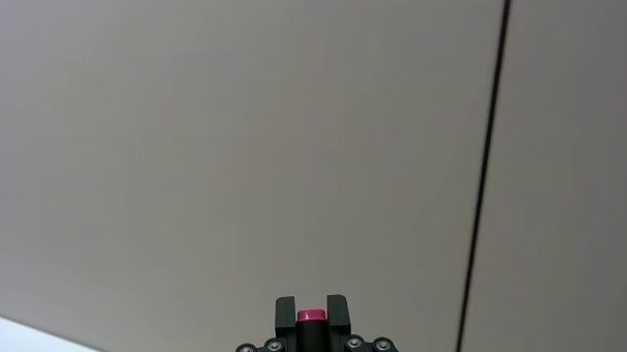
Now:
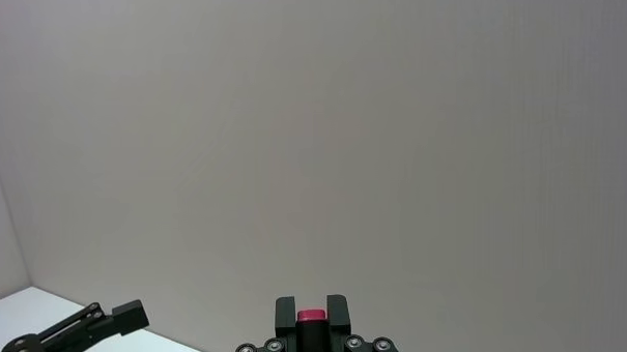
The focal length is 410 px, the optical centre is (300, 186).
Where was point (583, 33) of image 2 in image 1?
[328, 96]
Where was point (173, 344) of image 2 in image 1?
[17, 322]
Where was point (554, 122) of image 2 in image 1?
[313, 158]
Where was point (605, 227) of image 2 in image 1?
[345, 237]
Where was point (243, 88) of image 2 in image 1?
[79, 91]
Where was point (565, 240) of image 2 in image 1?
[321, 245]
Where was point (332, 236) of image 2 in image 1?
[158, 230]
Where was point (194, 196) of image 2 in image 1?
[36, 183]
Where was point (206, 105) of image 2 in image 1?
[46, 100]
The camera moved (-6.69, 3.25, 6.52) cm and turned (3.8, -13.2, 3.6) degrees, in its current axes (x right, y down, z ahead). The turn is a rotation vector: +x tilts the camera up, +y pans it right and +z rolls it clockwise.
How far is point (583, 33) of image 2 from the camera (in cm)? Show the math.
In image 1: (328, 96)
Lens distortion: small
Without the rotation = (328, 96) rotated by (-3.8, 13.2, -3.6) degrees = (420, 116)
Parallax in x = 420 - 583 = -163 px
Pixels from centre = 420 - 300 = 120 px
Depth = (focal length * move right - pixels from centre * move ahead) / parallax = (410 * (-6.69) - 120 * 6.52) / (-163) = (-2742.9 - 782.4) / (-163) = -3525.3 / (-163) = 21.6 cm
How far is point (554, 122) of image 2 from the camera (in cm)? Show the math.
In image 1: (313, 158)
Lens distortion: small
Without the rotation = (313, 158) rotated by (-3.8, 13.2, -3.6) degrees = (409, 181)
Parallax in x = 409 - 554 = -145 px
Pixels from centre = 409 - 300 = 109 px
Depth = (focal length * move right - pixels from centre * move ahead) / parallax = (410 * (-6.69) - 109 * 6.52) / (-145) = (-2742.9 - 710.68) / (-145) = -3453.58 / (-145) = 23.8 cm
